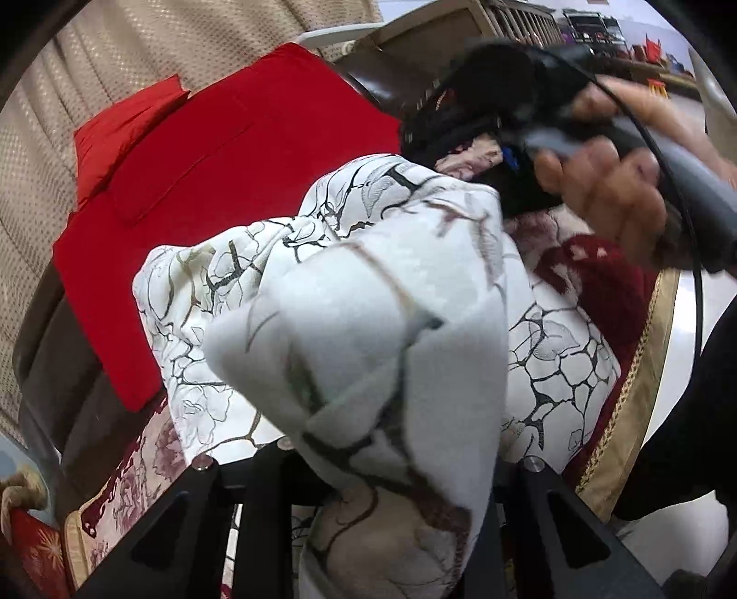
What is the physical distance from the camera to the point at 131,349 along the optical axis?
17.02 inches

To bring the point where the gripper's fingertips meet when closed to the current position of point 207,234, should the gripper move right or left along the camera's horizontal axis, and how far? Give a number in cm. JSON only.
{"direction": "left", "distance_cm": 32.8}

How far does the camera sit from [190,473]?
0.060 meters

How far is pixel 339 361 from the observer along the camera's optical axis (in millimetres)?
50

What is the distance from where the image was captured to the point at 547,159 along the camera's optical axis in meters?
0.108

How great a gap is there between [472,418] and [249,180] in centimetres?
62.1

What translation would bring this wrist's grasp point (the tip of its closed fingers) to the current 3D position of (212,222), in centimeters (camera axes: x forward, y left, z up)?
(36.2, 32.3, 22.5)

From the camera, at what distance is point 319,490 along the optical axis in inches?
2.69

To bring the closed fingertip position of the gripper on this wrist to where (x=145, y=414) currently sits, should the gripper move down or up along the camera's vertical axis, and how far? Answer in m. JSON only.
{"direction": "down", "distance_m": 0.173}

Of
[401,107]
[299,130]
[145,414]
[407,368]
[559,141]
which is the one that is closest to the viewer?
[407,368]

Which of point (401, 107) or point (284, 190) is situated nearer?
point (284, 190)

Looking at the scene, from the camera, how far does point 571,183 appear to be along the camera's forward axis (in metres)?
0.103

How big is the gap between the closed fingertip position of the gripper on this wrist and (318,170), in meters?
0.552

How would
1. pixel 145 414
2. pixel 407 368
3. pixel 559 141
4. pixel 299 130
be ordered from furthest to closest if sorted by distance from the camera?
pixel 299 130 → pixel 145 414 → pixel 559 141 → pixel 407 368

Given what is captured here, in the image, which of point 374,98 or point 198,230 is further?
point 374,98

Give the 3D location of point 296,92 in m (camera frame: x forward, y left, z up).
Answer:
(0.560, 0.195, 0.591)

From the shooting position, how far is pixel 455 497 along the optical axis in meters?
0.050

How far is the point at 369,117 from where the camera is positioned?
599 millimetres

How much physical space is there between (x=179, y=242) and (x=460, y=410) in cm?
61.7

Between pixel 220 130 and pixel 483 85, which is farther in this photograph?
pixel 220 130

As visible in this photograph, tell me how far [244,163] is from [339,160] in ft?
0.698

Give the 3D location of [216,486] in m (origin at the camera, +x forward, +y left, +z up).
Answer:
(0.059, 0.043, -0.048)

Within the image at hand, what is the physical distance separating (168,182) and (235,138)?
0.187 m

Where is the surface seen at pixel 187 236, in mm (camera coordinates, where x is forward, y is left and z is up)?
(480, 377, 164)

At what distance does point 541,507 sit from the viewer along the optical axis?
4.9 cm

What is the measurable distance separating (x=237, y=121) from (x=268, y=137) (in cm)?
10.8

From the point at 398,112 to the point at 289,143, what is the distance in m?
0.355
